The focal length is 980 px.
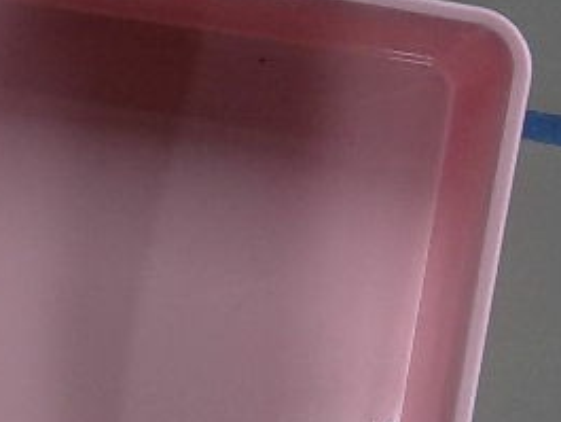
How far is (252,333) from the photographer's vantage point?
35.0 centimetres

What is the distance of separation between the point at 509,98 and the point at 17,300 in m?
0.203

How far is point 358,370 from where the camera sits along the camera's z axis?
348 mm

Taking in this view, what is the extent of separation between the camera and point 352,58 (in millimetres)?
334

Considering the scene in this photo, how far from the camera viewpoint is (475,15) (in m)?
0.229

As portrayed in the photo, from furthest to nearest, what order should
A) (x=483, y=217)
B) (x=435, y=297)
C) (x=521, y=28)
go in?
1. (x=521, y=28)
2. (x=435, y=297)
3. (x=483, y=217)

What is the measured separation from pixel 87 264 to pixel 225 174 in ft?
0.194

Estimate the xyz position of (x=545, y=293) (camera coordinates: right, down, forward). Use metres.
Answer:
(0.092, 0.029, 0.340)

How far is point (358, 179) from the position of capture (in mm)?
339

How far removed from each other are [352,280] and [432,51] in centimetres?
8.5

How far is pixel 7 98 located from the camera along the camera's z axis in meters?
0.348

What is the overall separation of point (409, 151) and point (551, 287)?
68 millimetres

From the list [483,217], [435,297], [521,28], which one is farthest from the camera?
[521,28]

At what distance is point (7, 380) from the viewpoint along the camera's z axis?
361 mm

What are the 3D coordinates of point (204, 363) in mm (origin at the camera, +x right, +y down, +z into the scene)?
(-27, 54, 353)

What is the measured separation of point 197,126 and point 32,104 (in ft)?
0.195

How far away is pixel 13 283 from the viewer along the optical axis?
35.6cm

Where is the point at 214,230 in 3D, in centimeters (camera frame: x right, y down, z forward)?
(-2.3, 0.7, 34.6)

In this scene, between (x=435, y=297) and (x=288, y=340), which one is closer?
(x=435, y=297)

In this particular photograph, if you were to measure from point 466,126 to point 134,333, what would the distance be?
0.456 ft

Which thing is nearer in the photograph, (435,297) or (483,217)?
(483,217)

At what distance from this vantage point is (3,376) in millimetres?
361
